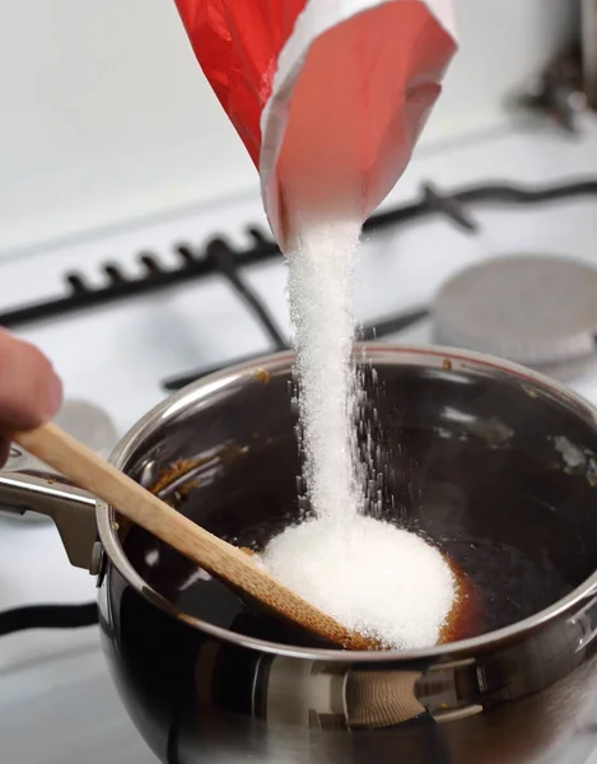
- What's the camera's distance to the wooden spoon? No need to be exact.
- In this image, the depth of the wooden spoon is roughly 556 mm.
